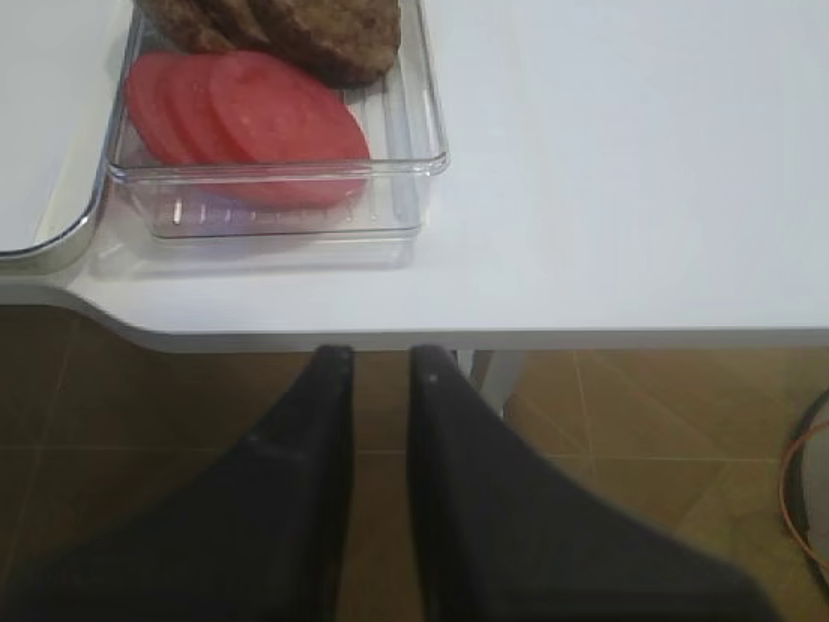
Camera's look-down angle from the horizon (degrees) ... 59
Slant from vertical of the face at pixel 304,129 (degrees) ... 61
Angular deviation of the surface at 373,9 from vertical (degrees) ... 61
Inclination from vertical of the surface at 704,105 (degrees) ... 90
